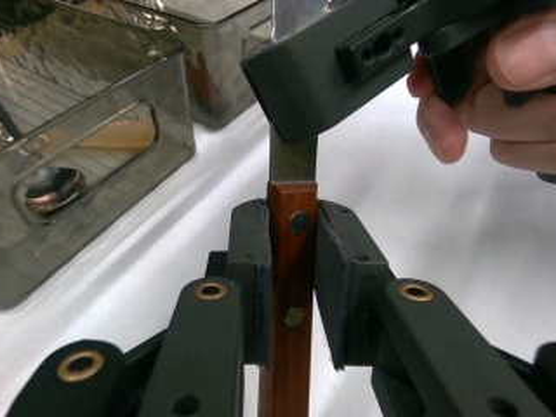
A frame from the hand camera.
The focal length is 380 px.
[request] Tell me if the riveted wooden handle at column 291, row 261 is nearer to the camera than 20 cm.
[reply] Yes.
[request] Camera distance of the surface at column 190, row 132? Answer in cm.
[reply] 24.1 cm.
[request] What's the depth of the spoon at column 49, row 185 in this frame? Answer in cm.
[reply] 20.4 cm.
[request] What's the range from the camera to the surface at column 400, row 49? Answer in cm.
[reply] 9.5 cm.
